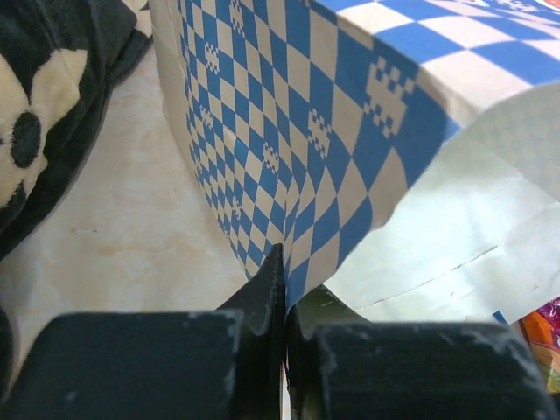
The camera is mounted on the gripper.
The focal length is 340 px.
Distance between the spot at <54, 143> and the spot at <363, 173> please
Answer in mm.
I get 248mm.
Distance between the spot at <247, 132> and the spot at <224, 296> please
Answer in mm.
I get 151mm.
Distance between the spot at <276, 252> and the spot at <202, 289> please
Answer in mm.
I get 144mm.
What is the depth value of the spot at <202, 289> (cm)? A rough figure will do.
It's roughly 26cm from the lens.
